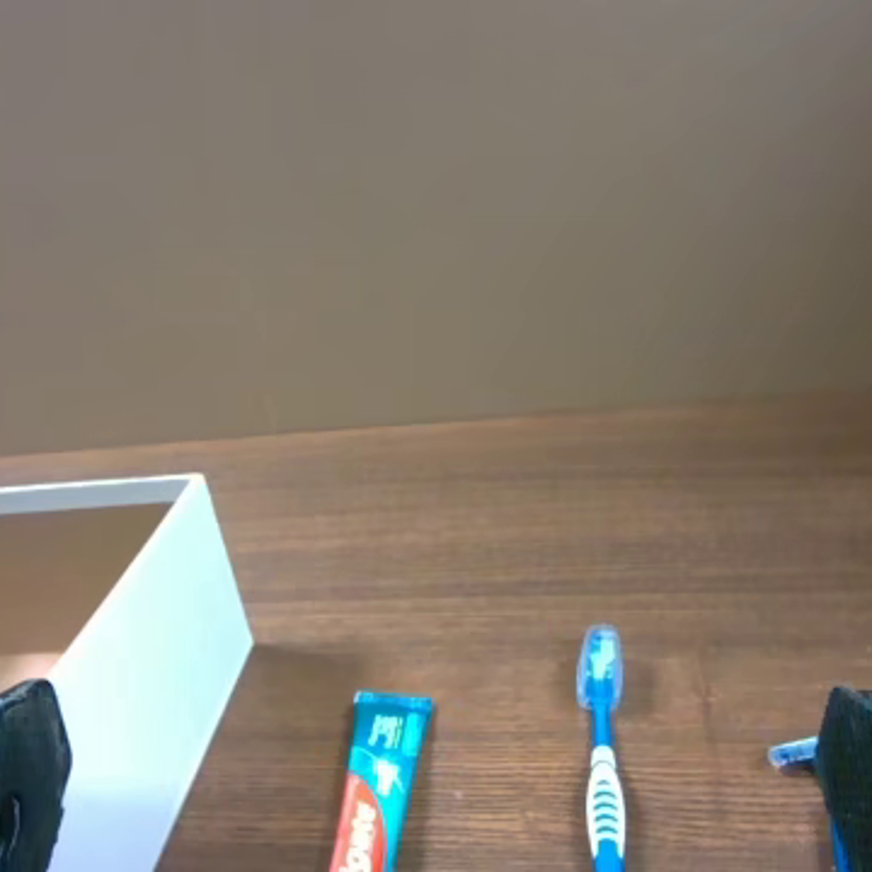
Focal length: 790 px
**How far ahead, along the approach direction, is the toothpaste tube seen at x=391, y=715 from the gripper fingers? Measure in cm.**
I'd say 18.4 cm.

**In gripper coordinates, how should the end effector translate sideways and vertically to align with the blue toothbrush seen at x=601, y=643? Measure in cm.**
Aligning the claw with the blue toothbrush seen at x=601, y=643 in the tool frame takes 6.0 cm right and 15.5 cm down.

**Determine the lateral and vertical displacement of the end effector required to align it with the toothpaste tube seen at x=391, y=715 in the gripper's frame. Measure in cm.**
Aligning the claw with the toothpaste tube seen at x=391, y=715 in the gripper's frame takes 3.2 cm left and 17.8 cm down.

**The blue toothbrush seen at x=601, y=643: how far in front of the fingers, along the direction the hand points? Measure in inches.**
8.0 in in the pointing direction.

